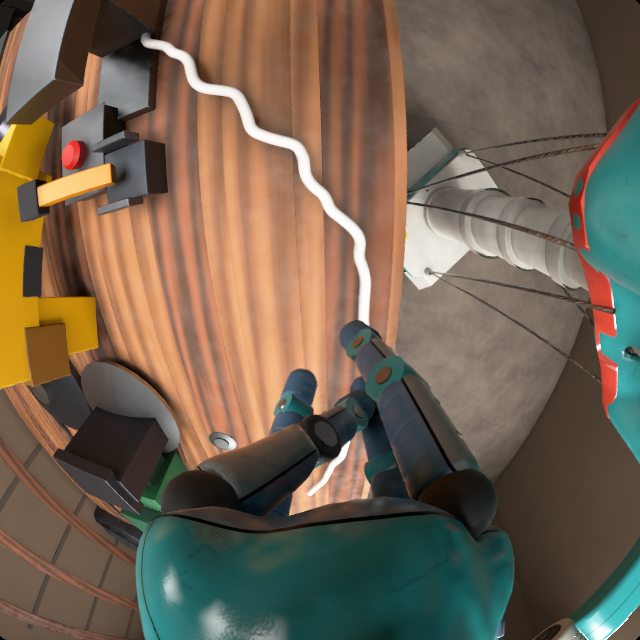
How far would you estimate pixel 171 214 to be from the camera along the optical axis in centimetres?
30.3

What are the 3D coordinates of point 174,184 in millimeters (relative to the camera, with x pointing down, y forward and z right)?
(-175, 286, -188)

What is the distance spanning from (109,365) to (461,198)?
842mm

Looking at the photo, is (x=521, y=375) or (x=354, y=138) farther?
(x=521, y=375)

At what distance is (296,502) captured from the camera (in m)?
0.61

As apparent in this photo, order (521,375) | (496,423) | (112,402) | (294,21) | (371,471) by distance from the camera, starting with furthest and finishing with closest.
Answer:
1. (496,423)
2. (521,375)
3. (112,402)
4. (294,21)
5. (371,471)

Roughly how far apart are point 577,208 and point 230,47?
0.41 m

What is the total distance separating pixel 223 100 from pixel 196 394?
1.508 ft

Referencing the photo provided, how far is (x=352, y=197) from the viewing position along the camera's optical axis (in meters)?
0.30

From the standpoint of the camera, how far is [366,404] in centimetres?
10.8

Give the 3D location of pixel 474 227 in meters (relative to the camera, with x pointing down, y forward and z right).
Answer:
(-0.205, 0.510, 0.342)

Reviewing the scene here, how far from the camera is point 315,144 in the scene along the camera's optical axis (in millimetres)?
271

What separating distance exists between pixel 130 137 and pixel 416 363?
1.39 meters

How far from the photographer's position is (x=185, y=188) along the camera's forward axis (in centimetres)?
28.9

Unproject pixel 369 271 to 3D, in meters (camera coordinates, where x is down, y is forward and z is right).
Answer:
(-0.061, 0.332, 0.062)

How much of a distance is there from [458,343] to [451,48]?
1438 millimetres

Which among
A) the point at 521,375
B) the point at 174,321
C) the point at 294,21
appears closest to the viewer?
the point at 294,21

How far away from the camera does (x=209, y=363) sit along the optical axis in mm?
407

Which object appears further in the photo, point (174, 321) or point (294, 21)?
point (174, 321)

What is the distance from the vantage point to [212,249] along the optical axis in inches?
12.93

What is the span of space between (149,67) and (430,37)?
3.892 feet

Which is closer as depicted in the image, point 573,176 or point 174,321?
point 174,321

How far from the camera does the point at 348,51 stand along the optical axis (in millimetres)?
210
